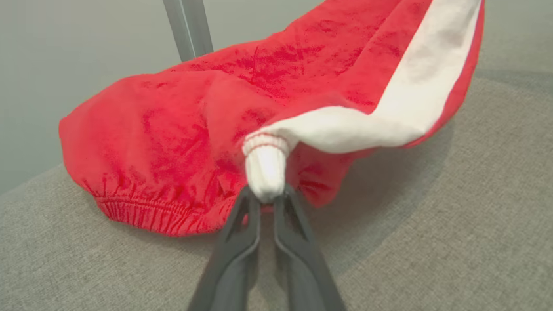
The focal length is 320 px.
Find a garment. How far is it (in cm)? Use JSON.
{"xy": [152, 147], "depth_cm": 20.2}
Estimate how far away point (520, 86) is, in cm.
26.3
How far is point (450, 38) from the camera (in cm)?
17.7
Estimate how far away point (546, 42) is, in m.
0.318
